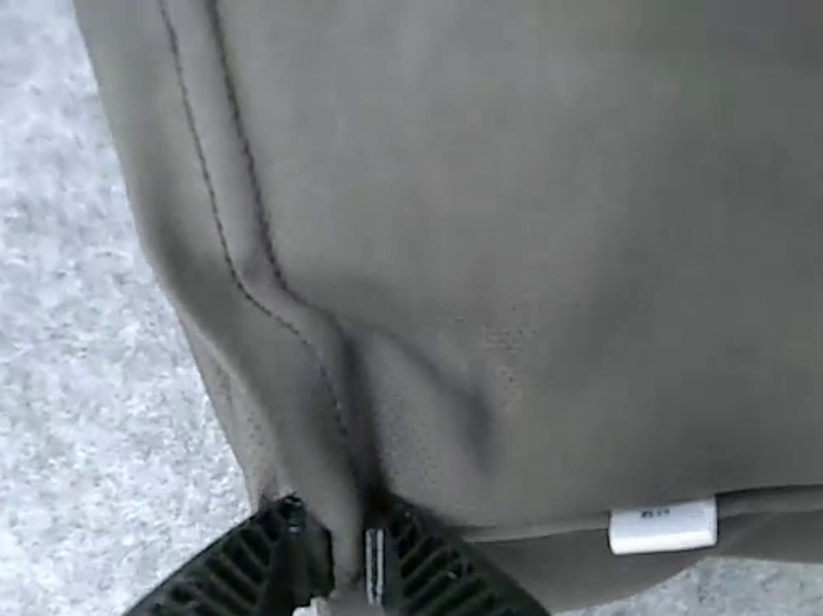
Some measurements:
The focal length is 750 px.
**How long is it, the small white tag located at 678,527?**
approx. 1.7 cm

